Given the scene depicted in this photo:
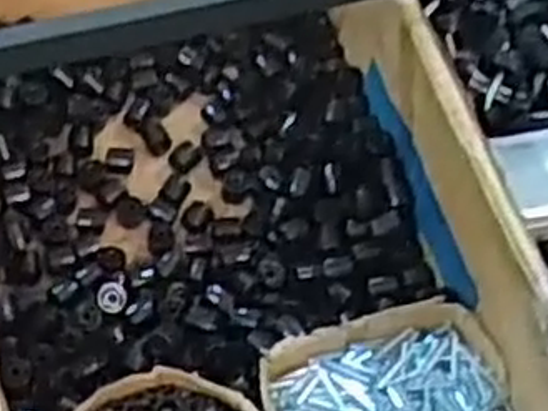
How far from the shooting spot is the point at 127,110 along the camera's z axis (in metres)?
0.967

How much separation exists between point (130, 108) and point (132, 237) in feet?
0.395

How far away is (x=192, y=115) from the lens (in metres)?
0.974

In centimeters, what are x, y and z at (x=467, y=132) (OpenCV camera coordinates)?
(12.3, -4.6, 78.6)

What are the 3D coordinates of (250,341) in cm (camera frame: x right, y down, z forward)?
(-1.7, 9.7, 83.1)

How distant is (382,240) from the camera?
34.81 inches

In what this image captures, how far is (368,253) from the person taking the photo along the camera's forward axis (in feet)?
2.886

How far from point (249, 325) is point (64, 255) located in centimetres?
15.5

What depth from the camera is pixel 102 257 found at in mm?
881

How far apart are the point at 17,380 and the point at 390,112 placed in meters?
0.353

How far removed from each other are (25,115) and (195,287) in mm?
203

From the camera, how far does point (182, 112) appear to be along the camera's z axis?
38.41 inches

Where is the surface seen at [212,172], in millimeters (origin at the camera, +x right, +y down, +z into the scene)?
(-50, -26, 946)

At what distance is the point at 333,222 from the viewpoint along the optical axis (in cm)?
89.5

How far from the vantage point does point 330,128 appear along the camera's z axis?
0.928 m

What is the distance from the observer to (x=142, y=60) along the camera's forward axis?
984 millimetres

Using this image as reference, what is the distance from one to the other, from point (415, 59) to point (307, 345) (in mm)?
221
